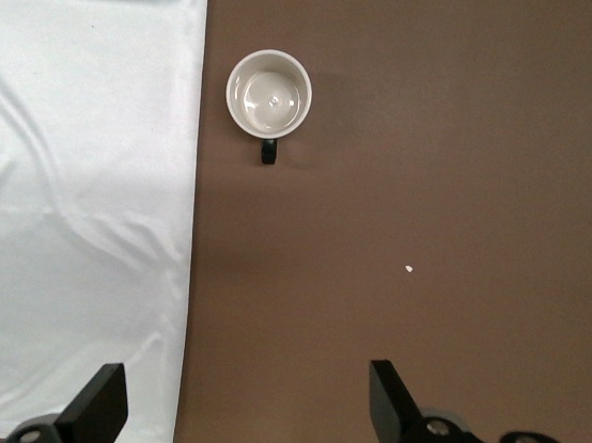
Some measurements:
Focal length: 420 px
How far does the arm still need to advance before the fingertips are even with the cup, in cm?
=> 39.2
Work out how far left or right the cup is from the claw. [cm]
=> 0.7 to the right
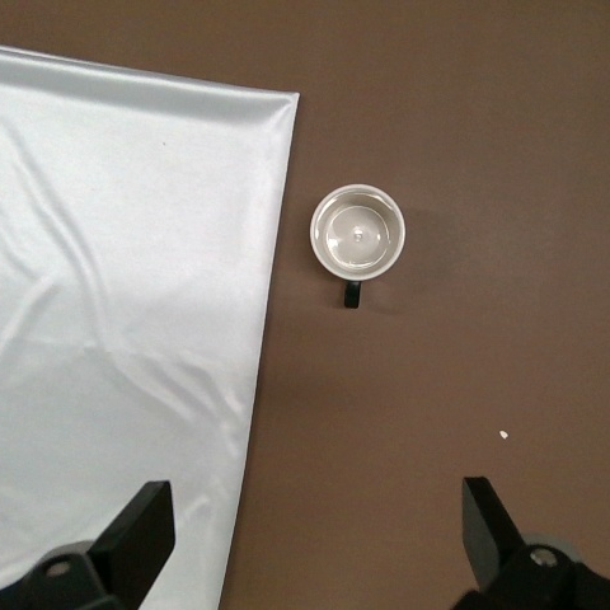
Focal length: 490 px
How far does the arm still need to advance before the fingertips are even with the cup, in cm?
=> 42.2
Work out how far left or right the cup is from the claw. [cm]
=> 2.3 to the right
